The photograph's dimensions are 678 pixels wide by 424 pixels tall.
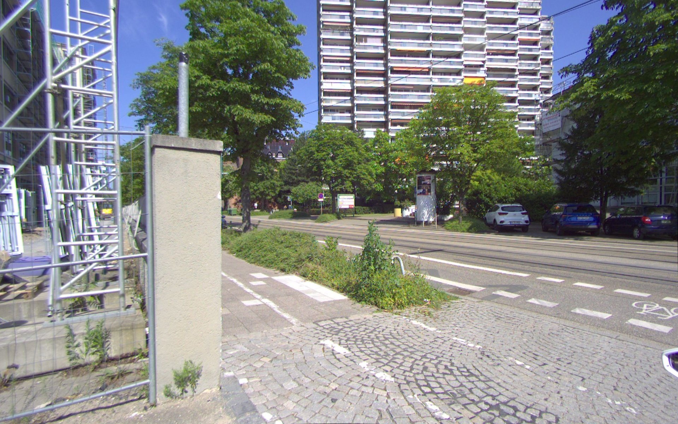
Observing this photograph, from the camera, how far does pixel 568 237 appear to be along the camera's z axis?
1539 cm

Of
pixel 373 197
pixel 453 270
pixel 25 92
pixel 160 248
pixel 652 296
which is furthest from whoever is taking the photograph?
pixel 373 197

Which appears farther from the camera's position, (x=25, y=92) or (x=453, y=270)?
(x=453, y=270)

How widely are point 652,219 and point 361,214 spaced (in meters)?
29.0

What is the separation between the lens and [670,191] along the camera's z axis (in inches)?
955

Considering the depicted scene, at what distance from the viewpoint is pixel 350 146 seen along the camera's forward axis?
38.2m

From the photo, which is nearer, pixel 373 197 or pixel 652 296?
pixel 652 296

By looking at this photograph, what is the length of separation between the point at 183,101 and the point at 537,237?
54.0 feet

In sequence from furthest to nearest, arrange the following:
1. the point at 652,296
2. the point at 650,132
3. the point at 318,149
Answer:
the point at 318,149 → the point at 650,132 → the point at 652,296

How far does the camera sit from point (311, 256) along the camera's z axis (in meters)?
8.67

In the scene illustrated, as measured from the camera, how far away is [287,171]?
236ft

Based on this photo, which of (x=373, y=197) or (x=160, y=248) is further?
(x=373, y=197)

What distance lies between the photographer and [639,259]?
9.16 m

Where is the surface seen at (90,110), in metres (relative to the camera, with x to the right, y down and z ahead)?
(-3.80, -1.52, 5.26)

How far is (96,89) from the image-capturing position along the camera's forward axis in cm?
356

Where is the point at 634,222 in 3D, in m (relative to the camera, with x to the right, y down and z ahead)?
(12.79, 0.33, 15.18)

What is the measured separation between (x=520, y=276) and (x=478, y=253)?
313cm

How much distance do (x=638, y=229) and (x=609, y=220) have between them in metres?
1.70

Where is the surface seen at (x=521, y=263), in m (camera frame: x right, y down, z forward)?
(4.70, 1.23, 9.09)

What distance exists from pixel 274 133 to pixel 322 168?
76.4 ft

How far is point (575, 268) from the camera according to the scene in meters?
8.28

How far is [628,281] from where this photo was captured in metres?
6.97

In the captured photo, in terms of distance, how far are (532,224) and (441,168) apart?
322 inches
